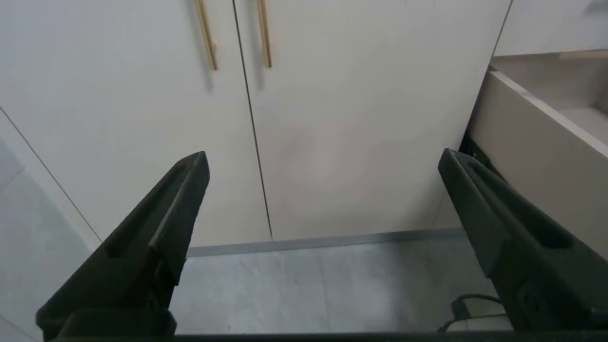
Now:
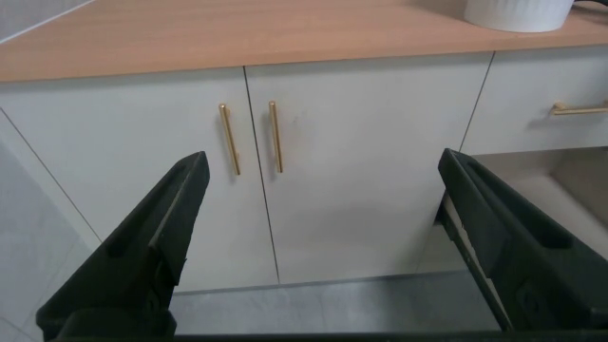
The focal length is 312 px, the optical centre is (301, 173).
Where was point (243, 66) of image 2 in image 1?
out of view
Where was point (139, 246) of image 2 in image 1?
on the gripper
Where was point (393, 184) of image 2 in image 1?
[409, 101]
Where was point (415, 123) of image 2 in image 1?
[439, 4]
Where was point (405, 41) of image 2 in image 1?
out of view
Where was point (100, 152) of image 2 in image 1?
[30, 28]
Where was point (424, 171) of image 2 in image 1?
[446, 82]
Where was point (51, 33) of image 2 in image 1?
out of view
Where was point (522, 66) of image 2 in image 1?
out of view
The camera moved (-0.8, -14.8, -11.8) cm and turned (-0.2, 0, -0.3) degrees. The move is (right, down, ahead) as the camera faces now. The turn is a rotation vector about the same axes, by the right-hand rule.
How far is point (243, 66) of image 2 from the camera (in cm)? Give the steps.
In image 1: out of view, so can't triangulate
Estimated depth ≈ 44.3 cm
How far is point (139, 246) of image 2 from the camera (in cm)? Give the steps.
In image 1: it moves with the camera, so can't triangulate
Estimated depth ≈ 8.0 cm
